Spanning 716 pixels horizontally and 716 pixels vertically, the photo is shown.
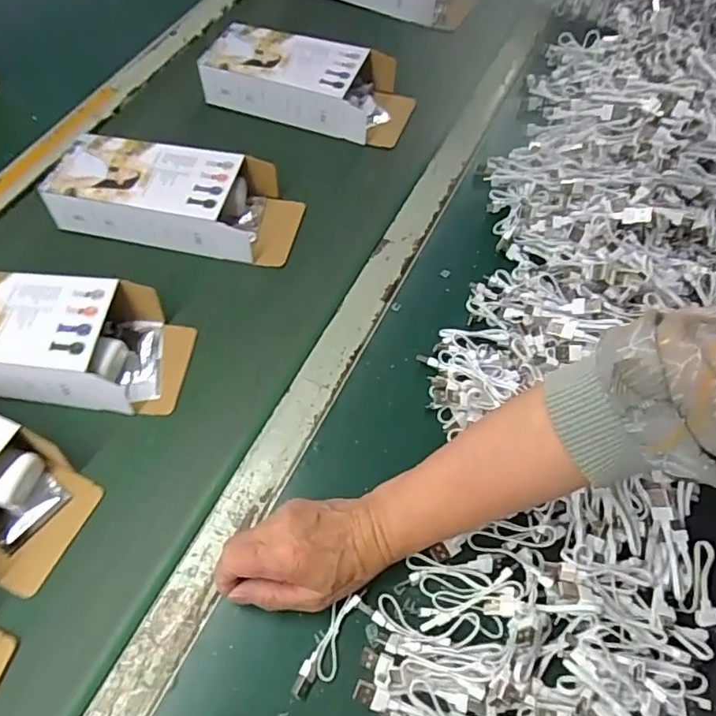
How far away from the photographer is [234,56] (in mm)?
659

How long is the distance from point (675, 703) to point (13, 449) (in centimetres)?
50.6

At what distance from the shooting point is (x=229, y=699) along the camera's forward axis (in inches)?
13.96

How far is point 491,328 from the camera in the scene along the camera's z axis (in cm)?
50.4

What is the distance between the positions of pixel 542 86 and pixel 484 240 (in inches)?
9.95

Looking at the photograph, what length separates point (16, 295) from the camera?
0.48 meters

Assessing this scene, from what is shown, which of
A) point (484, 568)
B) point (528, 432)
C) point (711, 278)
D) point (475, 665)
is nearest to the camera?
point (528, 432)

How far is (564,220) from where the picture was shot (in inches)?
20.10

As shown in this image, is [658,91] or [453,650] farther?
[658,91]

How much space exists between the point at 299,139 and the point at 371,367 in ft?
1.15

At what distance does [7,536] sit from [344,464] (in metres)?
0.28

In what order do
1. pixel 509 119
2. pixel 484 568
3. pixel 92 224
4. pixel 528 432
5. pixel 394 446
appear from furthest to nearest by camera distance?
pixel 509 119 → pixel 92 224 → pixel 394 446 → pixel 484 568 → pixel 528 432

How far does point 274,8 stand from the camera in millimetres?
871

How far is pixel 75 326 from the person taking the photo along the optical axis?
0.46 metres

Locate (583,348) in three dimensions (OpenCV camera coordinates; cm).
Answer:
(18.2, -0.7, 44.1)

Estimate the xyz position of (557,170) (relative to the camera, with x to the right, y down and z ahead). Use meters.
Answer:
(0.193, -0.181, 0.535)

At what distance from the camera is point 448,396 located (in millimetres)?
434

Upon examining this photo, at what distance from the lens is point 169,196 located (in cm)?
54.5

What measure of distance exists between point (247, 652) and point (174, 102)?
0.66 metres

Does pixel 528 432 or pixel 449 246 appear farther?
pixel 449 246

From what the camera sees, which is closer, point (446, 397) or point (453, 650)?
point (453, 650)

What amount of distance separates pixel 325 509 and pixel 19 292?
345mm

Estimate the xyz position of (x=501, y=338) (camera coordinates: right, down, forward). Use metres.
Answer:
(0.132, -0.017, 0.497)
